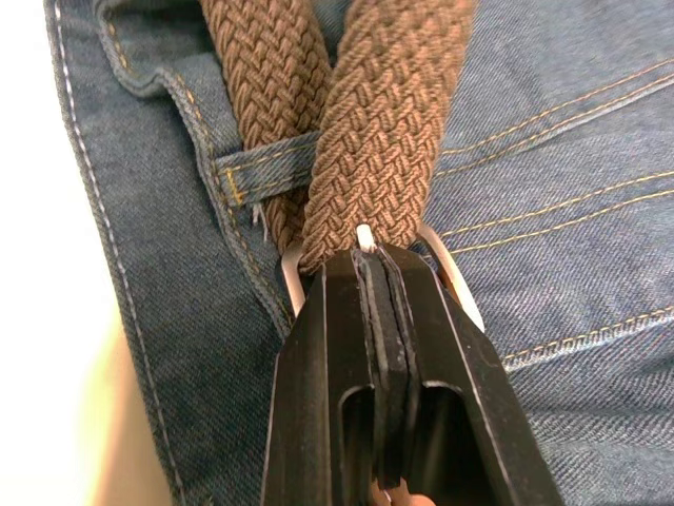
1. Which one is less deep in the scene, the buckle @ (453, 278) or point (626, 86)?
The buckle @ (453, 278) is in front.
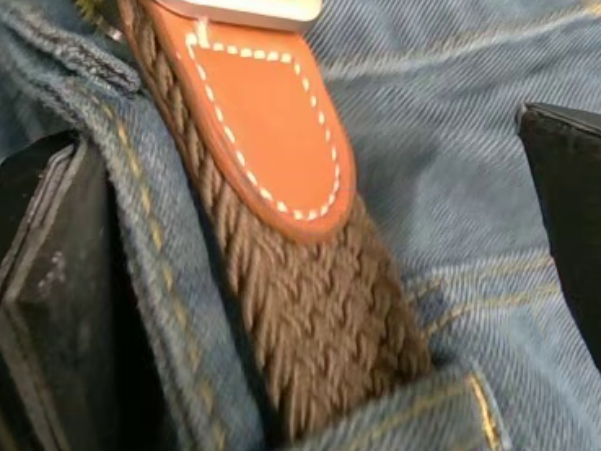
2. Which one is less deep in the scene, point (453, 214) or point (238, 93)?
Point (238, 93) is in front.
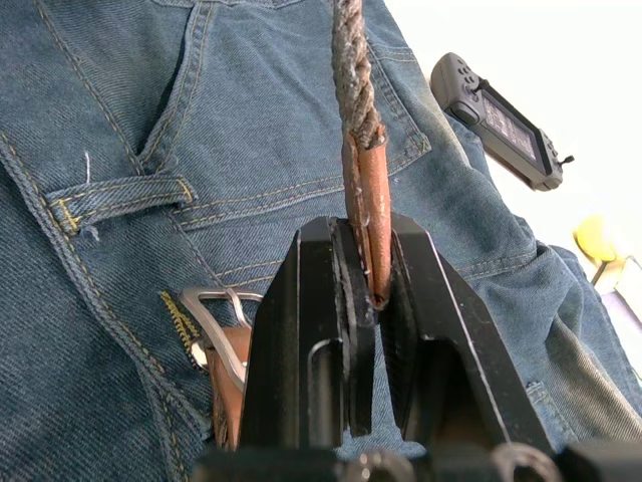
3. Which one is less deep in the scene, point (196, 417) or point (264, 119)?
Point (196, 417) is in front.
